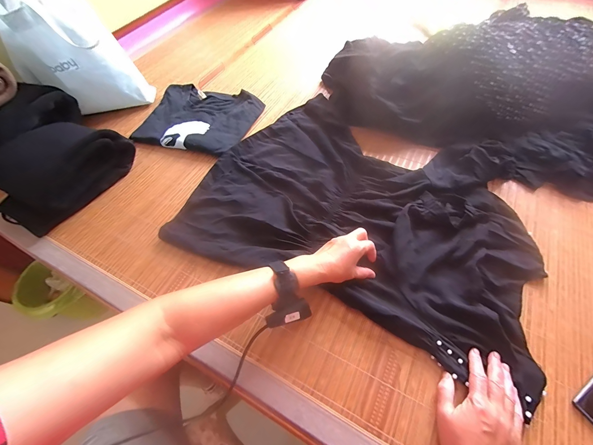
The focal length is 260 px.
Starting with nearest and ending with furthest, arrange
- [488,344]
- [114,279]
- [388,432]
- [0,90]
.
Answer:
[388,432] < [488,344] < [114,279] < [0,90]

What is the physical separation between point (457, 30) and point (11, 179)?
3.899 ft

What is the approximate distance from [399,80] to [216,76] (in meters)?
0.623

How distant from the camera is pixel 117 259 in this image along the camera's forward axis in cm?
52.4

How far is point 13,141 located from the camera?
585mm

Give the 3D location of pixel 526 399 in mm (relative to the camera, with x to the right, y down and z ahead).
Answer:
(327, 251, 365)

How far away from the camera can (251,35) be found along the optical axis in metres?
1.042

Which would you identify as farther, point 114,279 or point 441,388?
point 114,279

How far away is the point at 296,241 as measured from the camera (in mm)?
506

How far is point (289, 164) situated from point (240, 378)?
1.493 ft

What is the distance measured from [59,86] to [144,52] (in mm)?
429

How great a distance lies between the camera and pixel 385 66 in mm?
643

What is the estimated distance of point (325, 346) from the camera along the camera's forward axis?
1.394 feet

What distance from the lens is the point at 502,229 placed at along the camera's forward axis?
0.513 meters

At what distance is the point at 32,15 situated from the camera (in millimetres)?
539

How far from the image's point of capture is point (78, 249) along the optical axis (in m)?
0.539

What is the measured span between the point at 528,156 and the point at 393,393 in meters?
0.594

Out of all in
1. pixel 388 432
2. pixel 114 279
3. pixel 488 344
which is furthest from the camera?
pixel 114 279

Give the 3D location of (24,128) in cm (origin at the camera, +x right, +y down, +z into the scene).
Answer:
(-63.6, -21.9, 60.1)

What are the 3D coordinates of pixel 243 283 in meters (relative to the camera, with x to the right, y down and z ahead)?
(-0.072, 0.082, 0.349)

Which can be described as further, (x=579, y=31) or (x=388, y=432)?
(x=579, y=31)

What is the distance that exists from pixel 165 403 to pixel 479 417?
0.562 m

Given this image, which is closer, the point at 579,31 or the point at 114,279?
the point at 114,279
